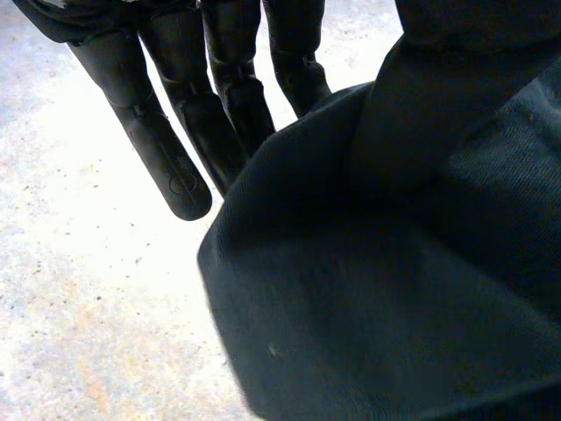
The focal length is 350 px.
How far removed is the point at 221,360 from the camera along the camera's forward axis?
2.216ft

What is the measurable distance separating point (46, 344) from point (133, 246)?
23.8cm

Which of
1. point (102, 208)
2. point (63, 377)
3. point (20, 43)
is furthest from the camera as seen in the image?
point (20, 43)

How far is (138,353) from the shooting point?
2.164 ft

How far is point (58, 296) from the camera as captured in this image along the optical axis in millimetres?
683

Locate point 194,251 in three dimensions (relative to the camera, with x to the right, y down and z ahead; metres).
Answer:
(-0.193, 0.084, 0.764)

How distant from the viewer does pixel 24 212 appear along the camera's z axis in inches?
29.36

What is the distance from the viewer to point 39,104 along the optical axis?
2.861 ft

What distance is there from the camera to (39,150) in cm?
81.5

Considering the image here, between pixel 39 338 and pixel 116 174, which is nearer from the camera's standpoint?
pixel 39 338

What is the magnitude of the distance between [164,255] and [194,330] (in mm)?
174

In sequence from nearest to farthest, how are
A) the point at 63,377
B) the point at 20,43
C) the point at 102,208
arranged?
the point at 63,377 → the point at 102,208 → the point at 20,43

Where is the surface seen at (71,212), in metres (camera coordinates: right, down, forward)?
(-0.468, -0.002, 0.761)

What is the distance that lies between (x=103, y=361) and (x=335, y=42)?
3.656 feet

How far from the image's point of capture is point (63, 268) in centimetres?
70.7

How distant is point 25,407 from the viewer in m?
0.60

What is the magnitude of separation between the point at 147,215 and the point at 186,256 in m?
0.14

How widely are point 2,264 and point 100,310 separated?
0.23 meters

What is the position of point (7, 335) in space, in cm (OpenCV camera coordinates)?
(-51.4, 22.9, 64.1)

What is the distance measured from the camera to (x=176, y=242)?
30.19 inches

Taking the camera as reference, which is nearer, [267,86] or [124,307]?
[124,307]

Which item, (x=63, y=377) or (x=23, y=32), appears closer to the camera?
(x=63, y=377)

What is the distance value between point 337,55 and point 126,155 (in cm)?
72.8
